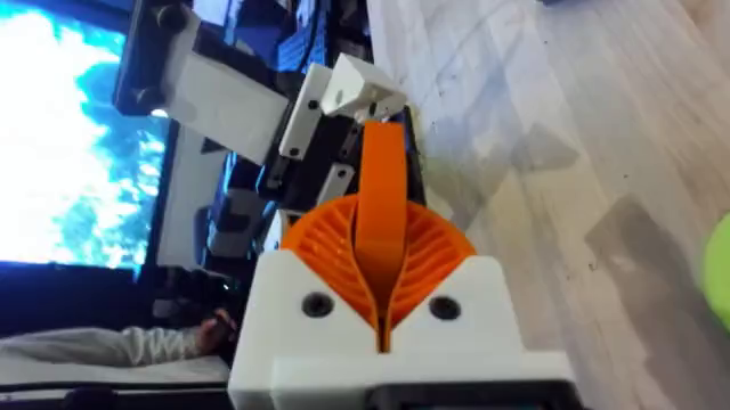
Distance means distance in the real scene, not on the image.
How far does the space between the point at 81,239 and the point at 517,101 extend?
11.118 ft

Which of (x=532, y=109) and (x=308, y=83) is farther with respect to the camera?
(x=532, y=109)

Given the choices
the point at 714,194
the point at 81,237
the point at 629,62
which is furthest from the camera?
the point at 81,237

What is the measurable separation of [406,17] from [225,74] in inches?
13.35

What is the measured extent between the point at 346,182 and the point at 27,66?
3.363 meters

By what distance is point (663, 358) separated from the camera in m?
0.237

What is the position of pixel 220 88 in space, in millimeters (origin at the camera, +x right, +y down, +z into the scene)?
(-113, -84, 316)

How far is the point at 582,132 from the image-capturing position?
308 millimetres

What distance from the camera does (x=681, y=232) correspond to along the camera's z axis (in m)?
0.241

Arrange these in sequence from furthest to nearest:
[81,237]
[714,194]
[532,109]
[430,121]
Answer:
[81,237] → [430,121] → [532,109] → [714,194]

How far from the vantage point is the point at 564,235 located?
1.009ft

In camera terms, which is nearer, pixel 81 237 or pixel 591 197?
pixel 591 197

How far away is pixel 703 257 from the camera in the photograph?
0.229m

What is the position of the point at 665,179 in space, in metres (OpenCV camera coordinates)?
(0.179, -0.012, 0.253)

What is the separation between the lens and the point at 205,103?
1.048 ft

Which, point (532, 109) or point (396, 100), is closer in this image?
point (396, 100)

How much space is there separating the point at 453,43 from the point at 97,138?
10.531 ft

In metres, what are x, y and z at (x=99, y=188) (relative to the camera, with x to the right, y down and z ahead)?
(-1.925, -0.075, 2.970)

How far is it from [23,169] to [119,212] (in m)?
0.614

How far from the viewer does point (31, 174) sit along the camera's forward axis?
9.013 ft

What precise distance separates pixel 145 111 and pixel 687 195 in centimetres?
36.9

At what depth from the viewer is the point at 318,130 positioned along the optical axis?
0.310 metres

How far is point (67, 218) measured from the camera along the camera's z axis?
2.899 meters
